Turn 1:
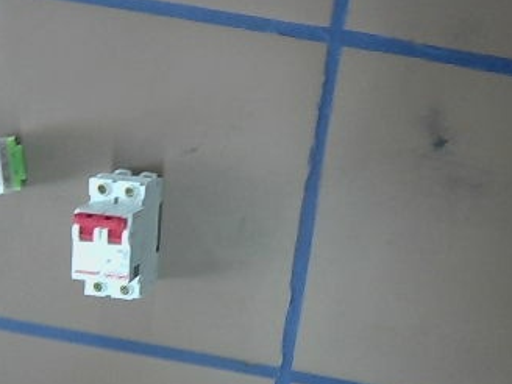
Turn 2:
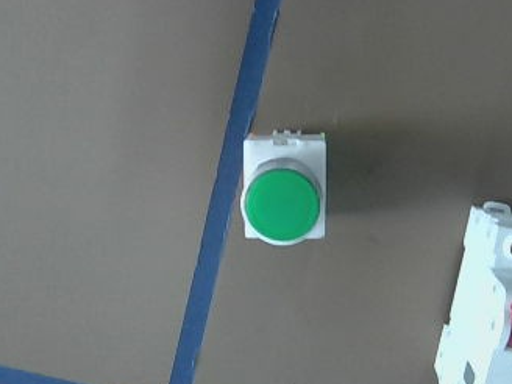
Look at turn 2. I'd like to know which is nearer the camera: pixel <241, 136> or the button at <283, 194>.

I'd say the button at <283, 194>.

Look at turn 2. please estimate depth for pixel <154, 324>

Its depth is about 314 millimetres.

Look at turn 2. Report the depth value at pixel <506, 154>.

Roughly 288 millimetres from the viewpoint.

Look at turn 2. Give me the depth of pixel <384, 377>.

Estimated at 311 millimetres.

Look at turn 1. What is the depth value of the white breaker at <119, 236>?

438 millimetres, roughly.

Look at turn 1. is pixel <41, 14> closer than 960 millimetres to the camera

yes

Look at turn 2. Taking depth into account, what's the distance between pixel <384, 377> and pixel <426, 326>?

My estimate is 29 millimetres.

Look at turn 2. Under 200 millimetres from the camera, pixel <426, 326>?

no

